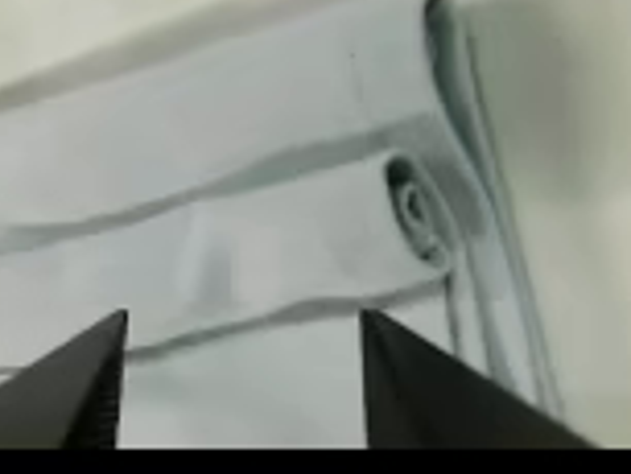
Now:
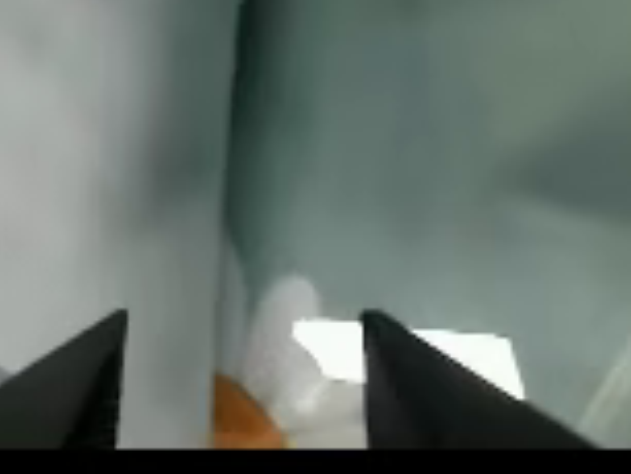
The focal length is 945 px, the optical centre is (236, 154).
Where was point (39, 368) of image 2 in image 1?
on the gripper
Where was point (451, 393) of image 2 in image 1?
on the gripper
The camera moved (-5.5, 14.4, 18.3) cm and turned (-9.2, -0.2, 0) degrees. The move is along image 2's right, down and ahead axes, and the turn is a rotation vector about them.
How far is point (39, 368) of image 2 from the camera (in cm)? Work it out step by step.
In image 1: it moves with the camera, so can't triangulate
Depth by eye ~ 16.0 cm
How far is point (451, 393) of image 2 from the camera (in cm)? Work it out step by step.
In image 1: it moves with the camera, so can't triangulate
Depth by eye ~ 15.2 cm
